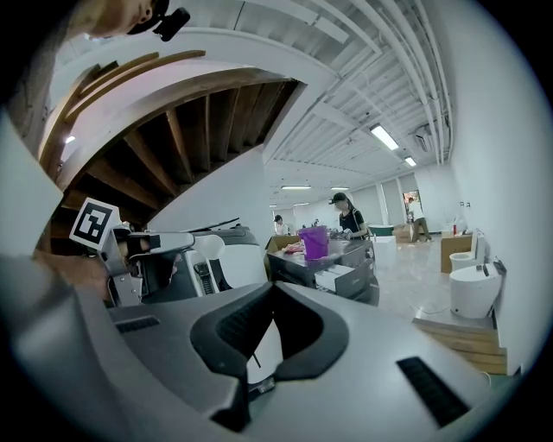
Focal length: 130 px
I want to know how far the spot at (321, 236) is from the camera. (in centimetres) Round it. 65 cm
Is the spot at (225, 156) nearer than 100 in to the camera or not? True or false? true
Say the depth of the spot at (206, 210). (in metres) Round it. 1.65 m
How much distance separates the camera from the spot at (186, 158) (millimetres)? 1108 mm
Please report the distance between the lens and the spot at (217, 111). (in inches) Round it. 35 in
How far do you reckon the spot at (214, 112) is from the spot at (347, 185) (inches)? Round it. 201 in
